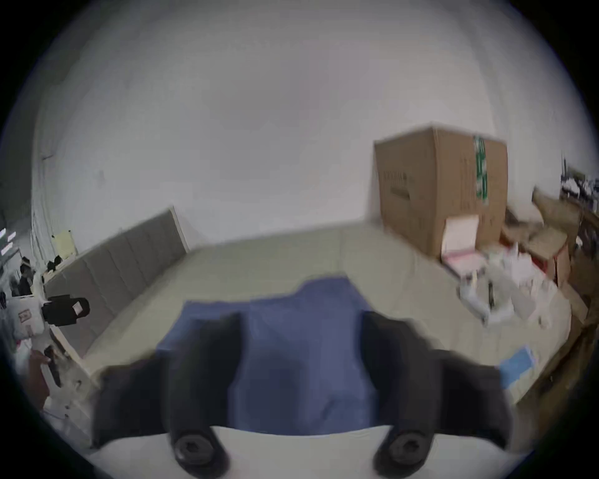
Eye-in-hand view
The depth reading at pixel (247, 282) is 27 in.
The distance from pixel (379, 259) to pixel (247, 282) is 21 in.
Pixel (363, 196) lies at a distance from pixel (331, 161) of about 12 in.
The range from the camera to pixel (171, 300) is 25 in.
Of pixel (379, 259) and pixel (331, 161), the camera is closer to pixel (379, 259).
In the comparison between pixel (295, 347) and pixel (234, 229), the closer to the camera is pixel (295, 347).
